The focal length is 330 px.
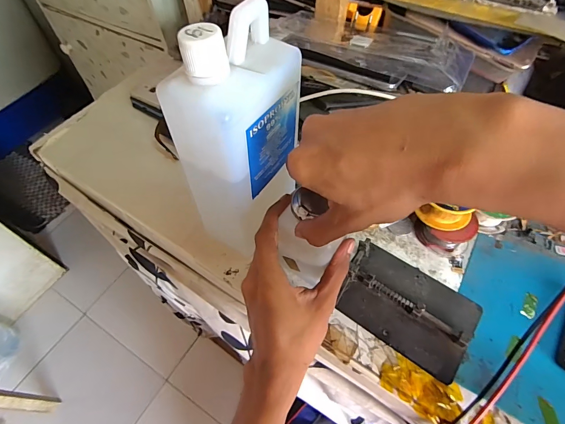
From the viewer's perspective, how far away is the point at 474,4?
1.083 ft

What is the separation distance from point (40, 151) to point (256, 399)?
40.5cm

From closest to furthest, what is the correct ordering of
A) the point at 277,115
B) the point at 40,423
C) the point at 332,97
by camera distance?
the point at 277,115, the point at 332,97, the point at 40,423

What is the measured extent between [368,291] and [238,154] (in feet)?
0.59

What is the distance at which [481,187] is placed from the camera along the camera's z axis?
0.472 feet

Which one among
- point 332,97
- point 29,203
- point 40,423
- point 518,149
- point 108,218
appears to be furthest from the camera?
point 29,203

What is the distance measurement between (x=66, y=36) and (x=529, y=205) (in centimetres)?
95.0

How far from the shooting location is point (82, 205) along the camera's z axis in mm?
430

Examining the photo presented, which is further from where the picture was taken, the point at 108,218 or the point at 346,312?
the point at 108,218

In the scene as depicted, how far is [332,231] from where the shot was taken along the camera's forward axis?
21.4 cm

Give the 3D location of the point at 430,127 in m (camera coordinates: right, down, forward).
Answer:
(0.069, -0.039, 0.155)

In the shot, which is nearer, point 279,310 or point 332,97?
point 279,310

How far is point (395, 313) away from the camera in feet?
0.98

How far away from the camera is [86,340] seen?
1228 millimetres

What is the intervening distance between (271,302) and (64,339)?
4.266ft

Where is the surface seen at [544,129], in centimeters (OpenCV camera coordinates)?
(10.6, -3.3, 13.6)

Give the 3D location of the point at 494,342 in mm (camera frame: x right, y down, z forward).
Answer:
(181, 111, 287)

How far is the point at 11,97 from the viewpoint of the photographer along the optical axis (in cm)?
156.6

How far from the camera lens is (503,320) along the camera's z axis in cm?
30.0

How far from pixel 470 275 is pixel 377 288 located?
97 mm

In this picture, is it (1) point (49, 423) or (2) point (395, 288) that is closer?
(2) point (395, 288)

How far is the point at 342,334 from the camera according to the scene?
0.969 ft

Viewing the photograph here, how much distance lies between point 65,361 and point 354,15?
1.41 meters
